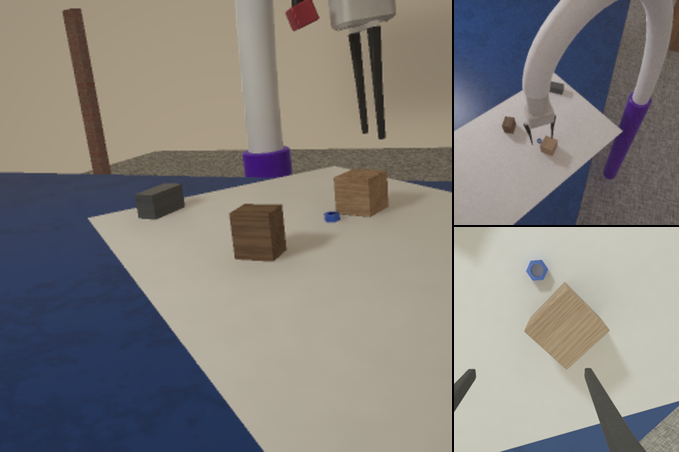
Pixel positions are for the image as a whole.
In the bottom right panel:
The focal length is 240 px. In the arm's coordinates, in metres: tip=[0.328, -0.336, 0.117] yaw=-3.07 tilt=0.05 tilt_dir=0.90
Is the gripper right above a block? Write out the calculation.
Block: pixel (566, 326)
Where the gripper would land: (540, 329)
Error right in the picture ≈ 0.022 m
Error up in the picture ≈ 0.014 m
Picture right, in the arm's axes = (cos(yaw), sin(yaw)) = (cos(-3.07), sin(-3.07)) = (-0.997, -0.072)
Picture up, in the arm's axes = (-sin(yaw), cos(yaw)) = (0.072, -0.997)
Move = error right * picture right + error up * picture up = 0.022 * (-0.997, -0.072) + 0.014 * (0.072, -0.997) = (-0.021, -0.016) m
Goal = tip + move = (0.328, -0.336) + (-0.021, -0.016) = (0.307, -0.352) m
Distance to move = sqrt((-0.021)^2 + (-0.016)^2) = 0.026 m
Lined up (within 0.02 m)? 0.026 >= 0.02, so no
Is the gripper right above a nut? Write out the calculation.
Nut: pixel (531, 275)
Where the gripper would land: (540, 329)
Error right in the picture ≈ -0.005 m
Error up in the picture ≈ 0.050 m
Picture right, in the arm's axes = (cos(yaw), sin(yaw)) = (cos(-3.07), sin(-3.07)) = (-0.997, -0.072)
Picture up, in the arm's axes = (-sin(yaw), cos(yaw)) = (0.072, -0.997)
Move = error right * picture right + error up * picture up = -0.005 * (-0.997, -0.072) + 0.050 * (0.072, -0.997) = (0.009, -0.049) m
Goal = tip + move = (0.328, -0.336) + (0.009, -0.049) = (0.337, -0.385) m
Distance to move = sqrt(0.009^2 + (-0.049)^2) = 0.050 m
Lined up (within 0.02 m)? 0.050 >= 0.02, so no
